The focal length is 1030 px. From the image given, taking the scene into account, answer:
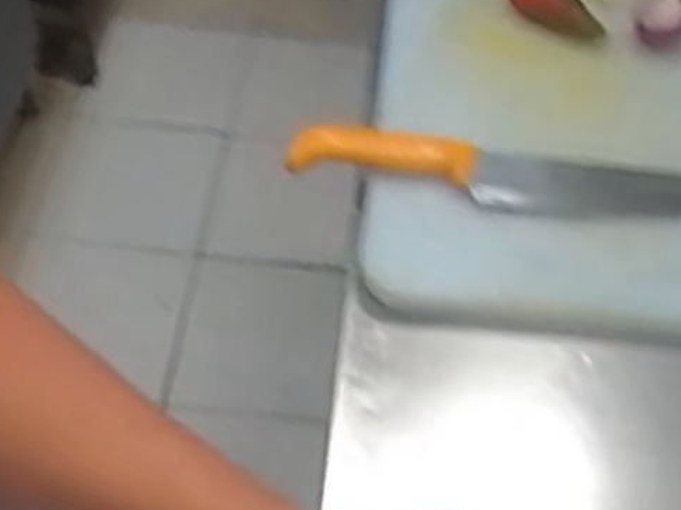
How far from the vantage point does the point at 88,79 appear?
2.04 metres

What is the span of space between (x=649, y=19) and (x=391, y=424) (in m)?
0.43

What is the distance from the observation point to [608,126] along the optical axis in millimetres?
1010

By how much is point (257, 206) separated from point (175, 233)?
0.17 meters

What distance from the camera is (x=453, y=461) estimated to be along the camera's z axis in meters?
0.69

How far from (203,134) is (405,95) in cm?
92.2

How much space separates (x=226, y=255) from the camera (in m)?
1.88

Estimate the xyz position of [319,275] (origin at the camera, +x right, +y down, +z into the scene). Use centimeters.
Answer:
(-3.7, 3.6, 182.9)

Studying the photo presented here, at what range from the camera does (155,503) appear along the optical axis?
1.515 feet

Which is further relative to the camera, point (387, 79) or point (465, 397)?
point (387, 79)

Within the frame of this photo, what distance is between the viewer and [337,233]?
180.9cm

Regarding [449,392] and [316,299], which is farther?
[316,299]

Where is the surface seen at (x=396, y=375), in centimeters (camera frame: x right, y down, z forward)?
(3.9, 8.4, 71.9)

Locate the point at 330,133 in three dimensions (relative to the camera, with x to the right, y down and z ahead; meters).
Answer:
(-0.007, -0.092, 0.776)

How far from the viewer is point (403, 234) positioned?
797 mm

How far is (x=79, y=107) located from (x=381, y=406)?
1454 mm

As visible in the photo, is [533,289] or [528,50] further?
[528,50]

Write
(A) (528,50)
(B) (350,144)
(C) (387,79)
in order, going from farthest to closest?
1. (C) (387,79)
2. (A) (528,50)
3. (B) (350,144)

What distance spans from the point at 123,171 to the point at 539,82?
1.14 m

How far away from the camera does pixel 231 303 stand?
1.87 m

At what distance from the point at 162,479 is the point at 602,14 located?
63.4cm

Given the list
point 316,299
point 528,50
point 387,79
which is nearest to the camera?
point 528,50

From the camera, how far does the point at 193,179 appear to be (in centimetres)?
192.4
